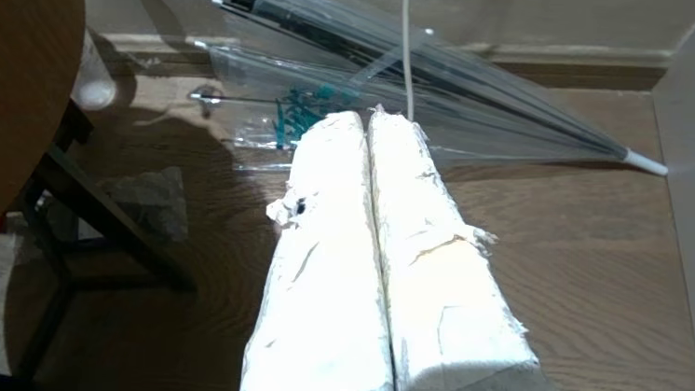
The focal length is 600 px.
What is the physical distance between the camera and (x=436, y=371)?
0.233 ft

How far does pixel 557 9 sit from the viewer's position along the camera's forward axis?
723 mm

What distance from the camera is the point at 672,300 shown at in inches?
29.78

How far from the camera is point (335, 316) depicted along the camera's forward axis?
7.5cm

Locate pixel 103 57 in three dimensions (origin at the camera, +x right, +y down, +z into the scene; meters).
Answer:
(-0.353, -0.198, 0.835)

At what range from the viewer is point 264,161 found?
81.0 cm

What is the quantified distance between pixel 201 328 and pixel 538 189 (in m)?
0.469

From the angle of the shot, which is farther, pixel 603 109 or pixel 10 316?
pixel 603 109

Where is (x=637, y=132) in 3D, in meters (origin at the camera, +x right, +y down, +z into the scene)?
(0.395, -0.086, 0.837)

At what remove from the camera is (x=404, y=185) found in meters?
0.095

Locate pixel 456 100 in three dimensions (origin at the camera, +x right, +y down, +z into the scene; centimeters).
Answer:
(12.9, -11.4, 72.5)

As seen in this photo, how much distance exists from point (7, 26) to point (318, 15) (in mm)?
425

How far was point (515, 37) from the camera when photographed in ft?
2.559

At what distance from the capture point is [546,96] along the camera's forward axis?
29.93 inches

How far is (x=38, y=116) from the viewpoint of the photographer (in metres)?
0.319

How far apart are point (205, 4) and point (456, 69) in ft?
1.030

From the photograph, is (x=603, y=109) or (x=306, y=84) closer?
(x=306, y=84)

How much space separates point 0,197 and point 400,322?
30.3 cm

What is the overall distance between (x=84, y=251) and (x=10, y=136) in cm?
49.0

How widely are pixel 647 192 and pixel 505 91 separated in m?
0.246
